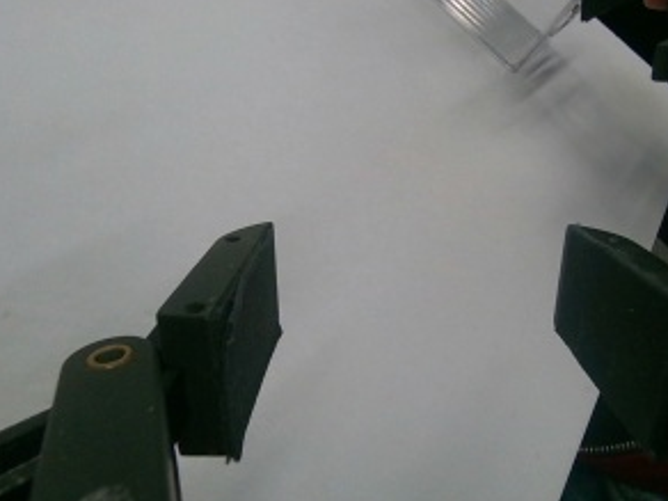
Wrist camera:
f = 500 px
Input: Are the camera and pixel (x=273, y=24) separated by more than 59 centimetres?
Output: No
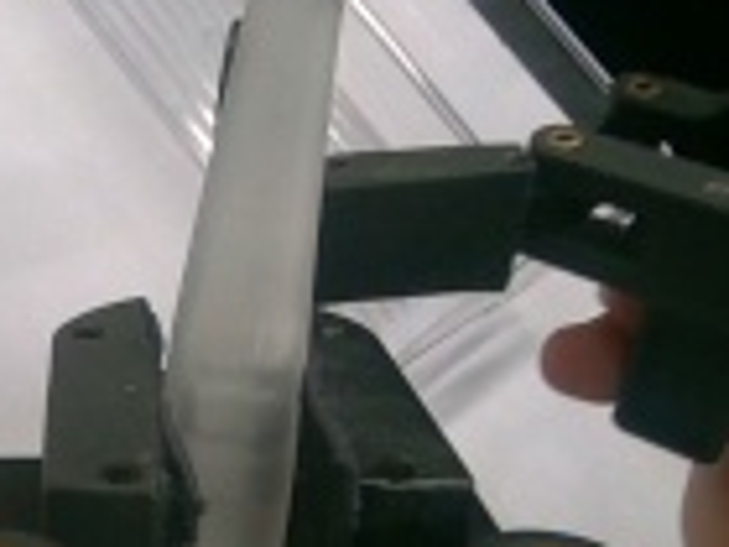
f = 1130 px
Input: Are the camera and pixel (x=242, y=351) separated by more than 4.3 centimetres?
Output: Yes
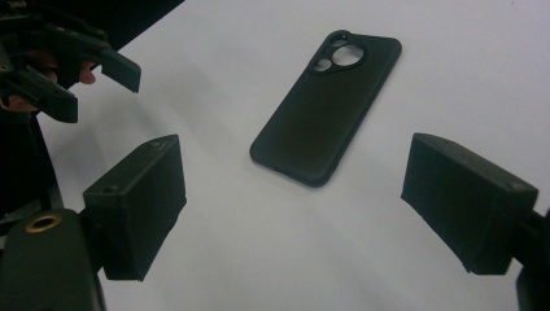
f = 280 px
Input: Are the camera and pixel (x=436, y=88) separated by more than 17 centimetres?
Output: Yes
